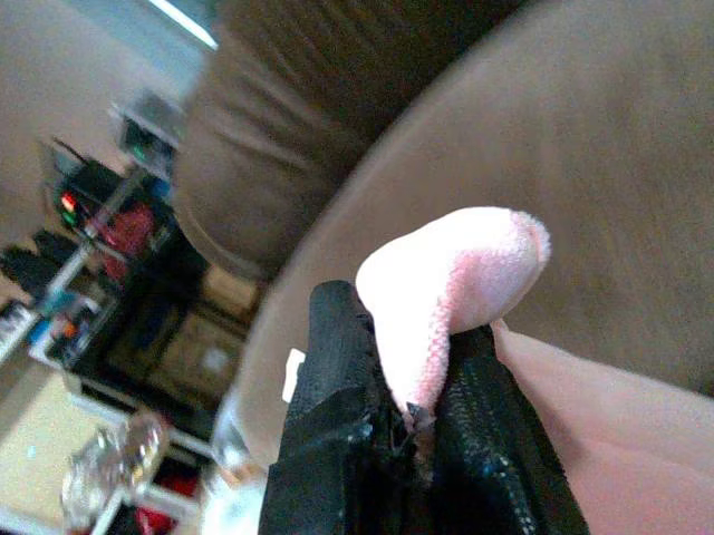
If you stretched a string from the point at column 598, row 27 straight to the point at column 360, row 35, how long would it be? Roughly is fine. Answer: The point at column 360, row 35 lies at a distance from the point at column 598, row 27 of about 37cm.
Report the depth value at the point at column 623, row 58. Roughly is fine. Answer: The scene depth at the point at column 623, row 58 is 23cm.
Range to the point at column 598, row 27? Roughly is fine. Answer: The estimated depth of the point at column 598, row 27 from the camera is 27cm.
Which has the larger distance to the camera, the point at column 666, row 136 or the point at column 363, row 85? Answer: Comparing the point at column 666, row 136 with the point at column 363, row 85, the object at greater depth is the point at column 363, row 85.
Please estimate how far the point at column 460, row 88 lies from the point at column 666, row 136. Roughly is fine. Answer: The point at column 460, row 88 and the point at column 666, row 136 sit about 24cm from each other.
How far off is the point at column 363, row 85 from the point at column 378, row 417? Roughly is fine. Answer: A string stretched from the point at column 378, row 417 to the point at column 363, row 85 would measure 63cm.
